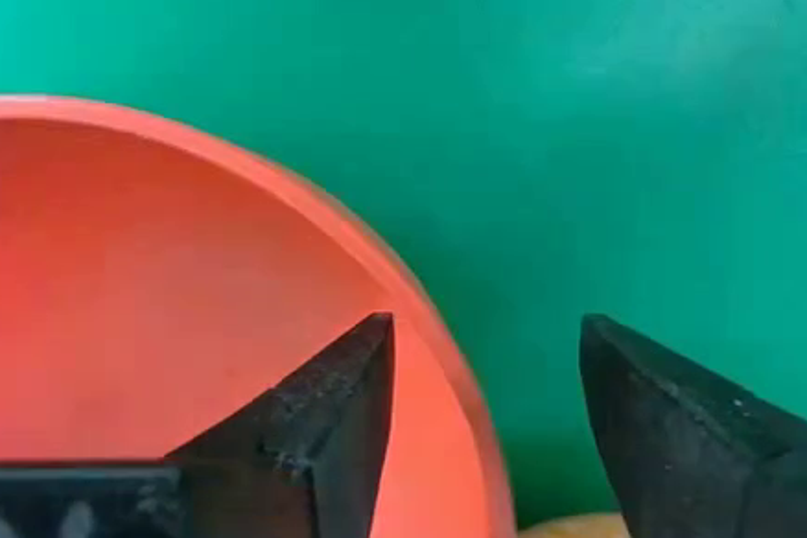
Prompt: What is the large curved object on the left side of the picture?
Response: A bowl

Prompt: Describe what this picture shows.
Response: Two dark gripper fingers are over the rim of a red bowl on a green surface, with a bit of a tan object at the bottom edge.

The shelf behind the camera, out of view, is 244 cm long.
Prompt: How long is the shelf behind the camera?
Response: 244 cm

Prompt: Where does the red bowl at 80,321 sit laterally compared with the fingertips? Round it.
Response: I need to move sideways to line up with the red bowl at 80,321, and the move is 4 inches left.

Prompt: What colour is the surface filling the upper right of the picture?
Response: Green

